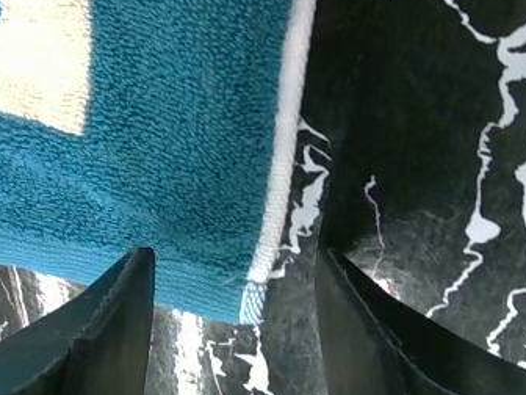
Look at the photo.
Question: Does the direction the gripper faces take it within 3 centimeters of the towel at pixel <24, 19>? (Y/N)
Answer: N

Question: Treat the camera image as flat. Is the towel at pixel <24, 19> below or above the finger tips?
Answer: above

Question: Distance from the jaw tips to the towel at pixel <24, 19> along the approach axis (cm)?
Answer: 3.7 centimeters

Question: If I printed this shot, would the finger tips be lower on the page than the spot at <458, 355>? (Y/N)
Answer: N

